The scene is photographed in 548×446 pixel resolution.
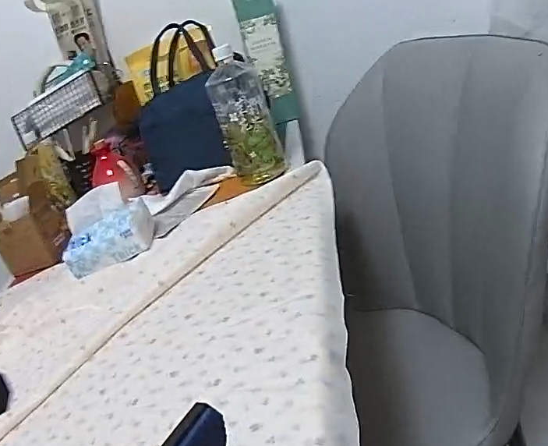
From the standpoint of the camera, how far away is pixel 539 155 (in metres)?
0.436

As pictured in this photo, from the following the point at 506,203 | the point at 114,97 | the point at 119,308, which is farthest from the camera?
the point at 114,97

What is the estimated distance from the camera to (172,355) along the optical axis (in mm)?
454

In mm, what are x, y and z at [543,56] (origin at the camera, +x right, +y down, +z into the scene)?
(299, -204, 469)

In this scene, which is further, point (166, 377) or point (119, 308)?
point (119, 308)

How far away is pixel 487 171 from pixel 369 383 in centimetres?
37.2

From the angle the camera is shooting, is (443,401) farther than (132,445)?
Yes

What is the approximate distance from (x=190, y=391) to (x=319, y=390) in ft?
0.403

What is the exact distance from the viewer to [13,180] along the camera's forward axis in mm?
852

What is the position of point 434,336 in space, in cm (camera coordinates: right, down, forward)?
(26.1, 18.8, 74.3)

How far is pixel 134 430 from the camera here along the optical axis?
0.380m

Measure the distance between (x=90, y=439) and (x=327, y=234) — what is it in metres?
0.357

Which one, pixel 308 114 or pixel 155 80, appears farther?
pixel 308 114

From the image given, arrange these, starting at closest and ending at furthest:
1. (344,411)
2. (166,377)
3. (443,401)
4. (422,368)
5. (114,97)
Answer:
(344,411) < (166,377) < (443,401) < (422,368) < (114,97)

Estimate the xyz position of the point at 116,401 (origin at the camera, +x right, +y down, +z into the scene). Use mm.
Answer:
(-161, 162, 425)

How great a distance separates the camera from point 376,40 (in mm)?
1075

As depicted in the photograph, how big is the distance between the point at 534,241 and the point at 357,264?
0.432 metres

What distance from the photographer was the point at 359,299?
874 mm

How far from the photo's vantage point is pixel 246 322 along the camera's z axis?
0.457m

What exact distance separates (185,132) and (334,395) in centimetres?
60.6

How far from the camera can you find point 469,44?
0.622 m

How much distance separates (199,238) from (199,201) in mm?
198

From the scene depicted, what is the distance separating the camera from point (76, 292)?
25.50 inches
